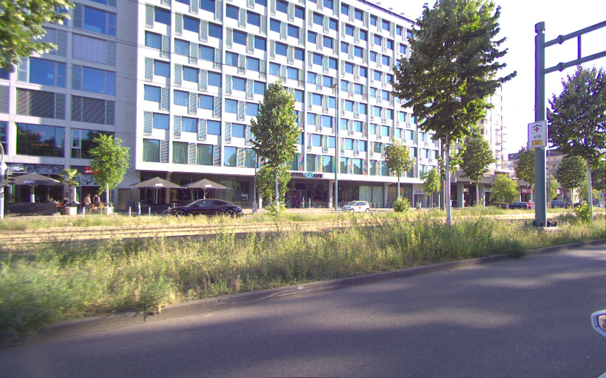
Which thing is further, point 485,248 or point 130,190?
point 130,190

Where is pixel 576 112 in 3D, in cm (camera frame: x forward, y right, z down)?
(1336, 1167, -326)

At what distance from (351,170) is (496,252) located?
133 ft

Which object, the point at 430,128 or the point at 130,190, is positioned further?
the point at 130,190

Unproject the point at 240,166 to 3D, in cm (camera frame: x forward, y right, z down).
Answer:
(3838, -799, -300)

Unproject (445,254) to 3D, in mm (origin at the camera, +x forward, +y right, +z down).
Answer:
(6799, 3072, 1320)

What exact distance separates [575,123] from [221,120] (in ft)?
107

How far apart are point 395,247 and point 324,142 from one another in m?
39.2

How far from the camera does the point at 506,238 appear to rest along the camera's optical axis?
8.42m

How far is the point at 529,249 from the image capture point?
7915 mm

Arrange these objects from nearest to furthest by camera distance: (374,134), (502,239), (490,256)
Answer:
(490,256) → (502,239) → (374,134)

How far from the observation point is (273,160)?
61.5 ft

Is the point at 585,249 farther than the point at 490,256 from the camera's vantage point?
Yes

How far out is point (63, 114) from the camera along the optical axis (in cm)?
3131

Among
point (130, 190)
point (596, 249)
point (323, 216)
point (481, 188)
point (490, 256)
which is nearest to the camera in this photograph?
point (490, 256)

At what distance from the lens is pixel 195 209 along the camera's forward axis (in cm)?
1840

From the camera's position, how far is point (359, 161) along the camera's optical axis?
48.6 meters

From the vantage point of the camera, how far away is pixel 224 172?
1556 inches

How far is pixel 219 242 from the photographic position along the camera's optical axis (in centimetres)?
760

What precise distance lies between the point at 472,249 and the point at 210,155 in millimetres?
33822

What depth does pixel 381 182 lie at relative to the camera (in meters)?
53.4

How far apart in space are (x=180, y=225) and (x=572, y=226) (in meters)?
15.1

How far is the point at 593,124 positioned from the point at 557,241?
7371 millimetres
